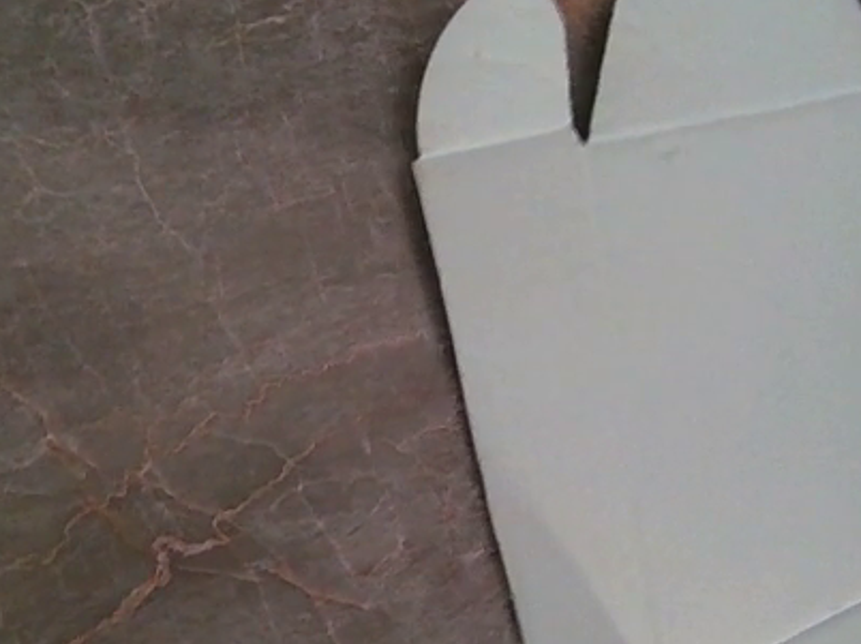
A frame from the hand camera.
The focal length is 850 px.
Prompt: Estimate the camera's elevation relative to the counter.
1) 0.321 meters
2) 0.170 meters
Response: 2

